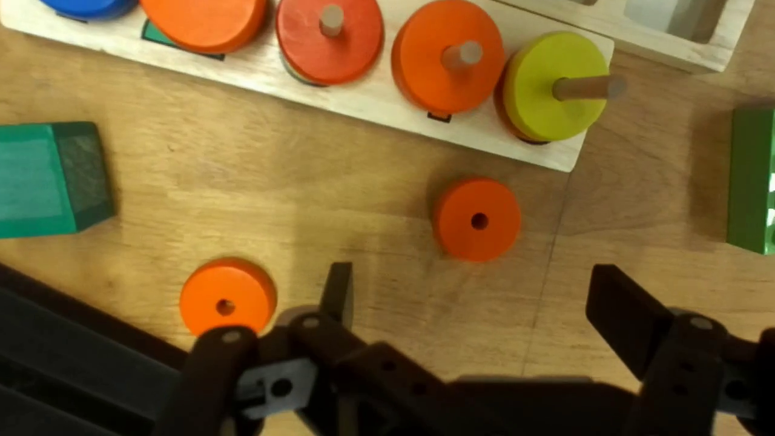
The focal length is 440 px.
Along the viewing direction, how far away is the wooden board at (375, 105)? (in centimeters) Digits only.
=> 16.8
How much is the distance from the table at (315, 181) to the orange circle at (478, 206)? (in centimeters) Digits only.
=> 6.9
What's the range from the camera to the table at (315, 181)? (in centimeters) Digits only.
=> 18.5
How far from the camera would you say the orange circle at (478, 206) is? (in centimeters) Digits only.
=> 18.4
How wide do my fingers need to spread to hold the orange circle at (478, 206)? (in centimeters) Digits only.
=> 3.8
